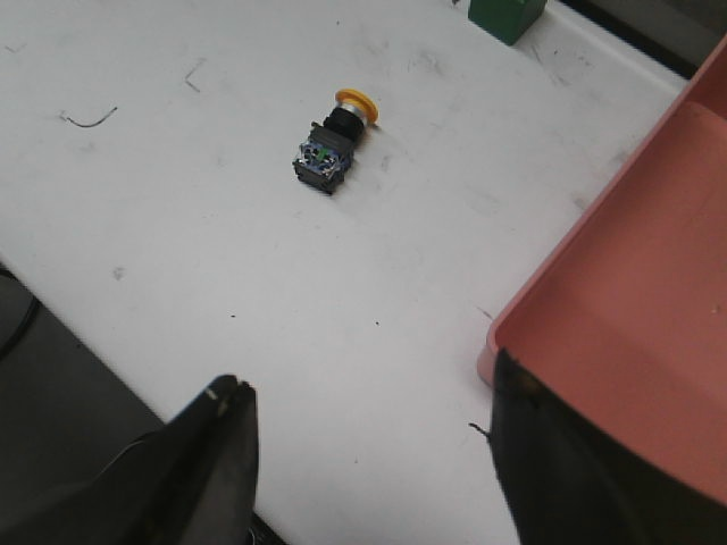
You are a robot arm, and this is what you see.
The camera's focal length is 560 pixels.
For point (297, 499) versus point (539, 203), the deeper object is point (539, 203).
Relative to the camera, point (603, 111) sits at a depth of 0.47 meters.
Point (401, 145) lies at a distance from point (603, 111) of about 0.17 meters.
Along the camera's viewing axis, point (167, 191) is 0.45 meters out.
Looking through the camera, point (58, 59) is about 0.49 meters away.
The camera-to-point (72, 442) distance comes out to 1.07 meters.
